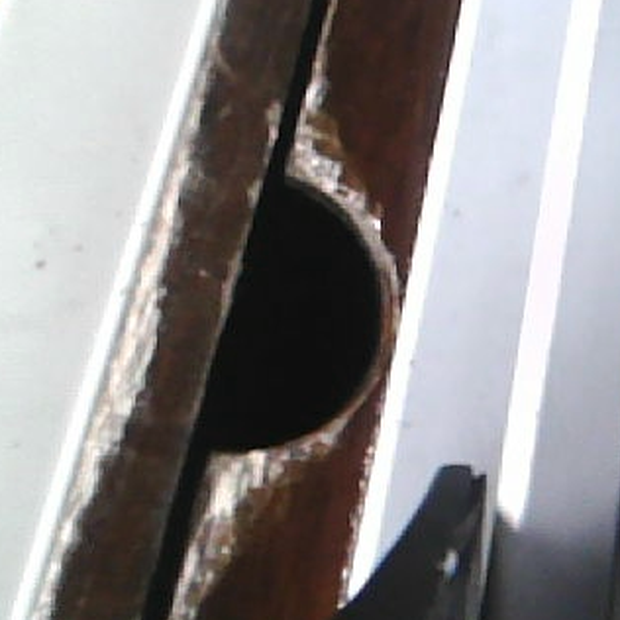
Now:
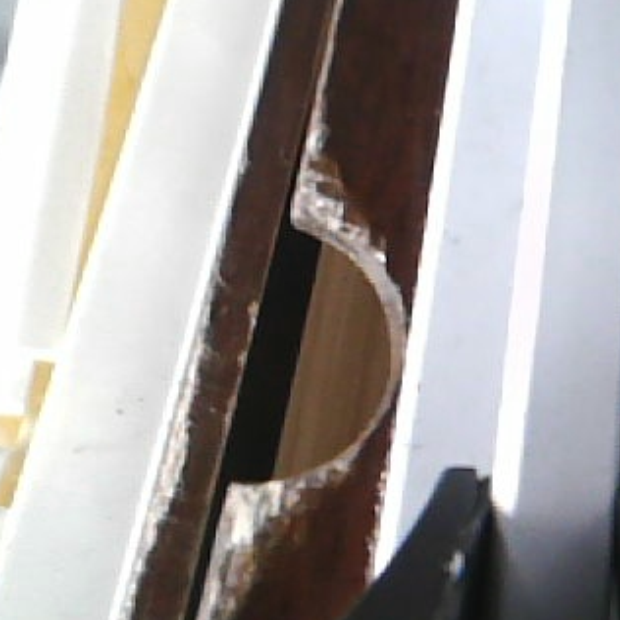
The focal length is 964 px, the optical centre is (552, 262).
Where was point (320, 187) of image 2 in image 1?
moved
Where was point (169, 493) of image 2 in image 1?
[125, 409]
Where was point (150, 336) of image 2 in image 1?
[97, 144]
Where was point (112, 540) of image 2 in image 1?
[22, 481]
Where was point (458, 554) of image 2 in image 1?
on the gripper
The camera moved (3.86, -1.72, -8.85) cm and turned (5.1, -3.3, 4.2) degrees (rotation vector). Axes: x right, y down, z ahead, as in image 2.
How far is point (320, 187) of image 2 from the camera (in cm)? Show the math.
Match in image 1: it moved, so can't triangulate
Depth by eye ≈ 15.0 cm
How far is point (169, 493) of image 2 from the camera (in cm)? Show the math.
Match in image 1: (125, 409)
Lens distortion: small
Without the rotation = (125, 409) rotated by (-5.1, 3.3, -4.2) degrees = (197, 523)
Shift in y = 523 - 493 = 30 px
Pixels from centre = 523 - 262 = 261 px
Depth = (focal length · move down - pixels from centre · move ahead) / shift = (964 · (-1.72) - 261 · (-8.85)) / 30 = (-1658.08 - (-2309.85)) / 30 = 651.77 / 30 = 21.7 cm
